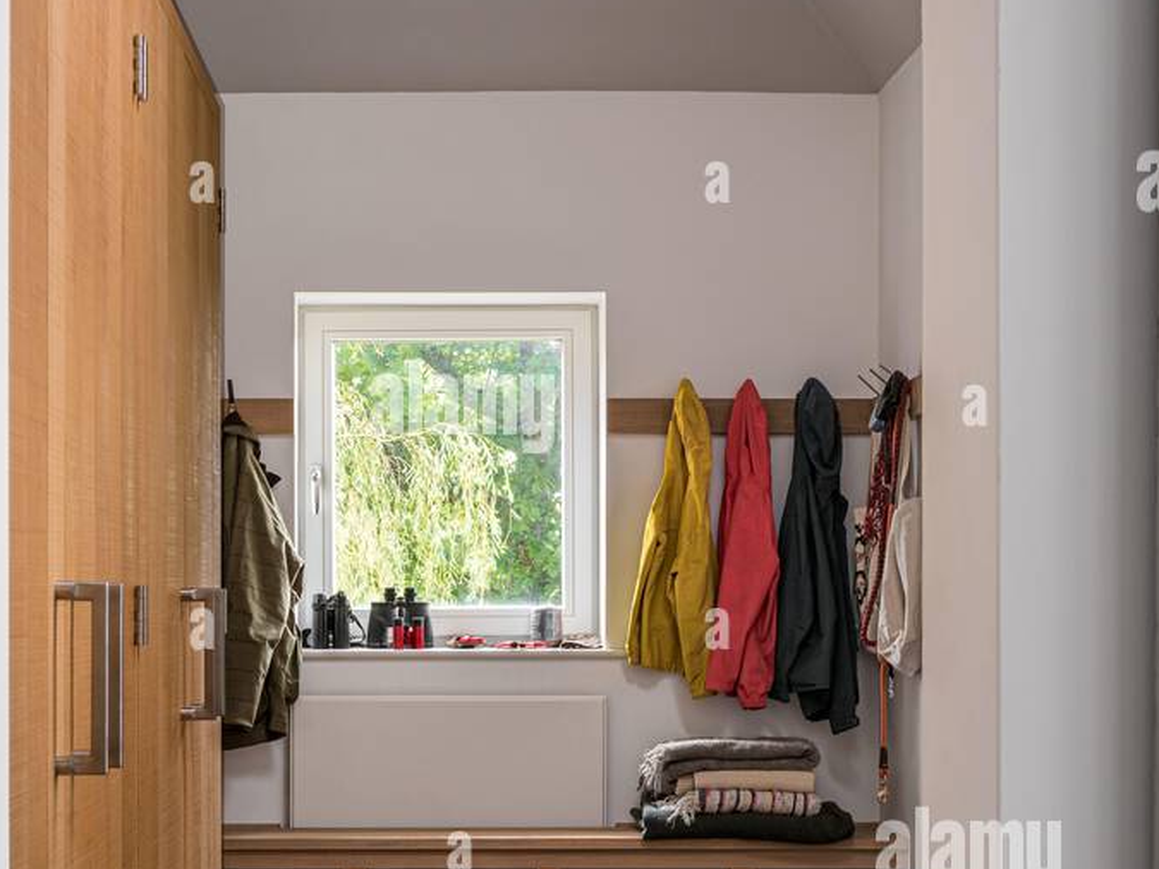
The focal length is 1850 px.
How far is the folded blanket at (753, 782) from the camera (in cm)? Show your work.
Edges: (691, 778), (816, 783)
True size ≈ 33.2 cm
Size in the image = √((816 − 691)² + (783 − 778)²) = 125 px
Depth = focal length × true size ÷ size in the image = 1850 × 33.2 ÷ 125 = 491.4 cm
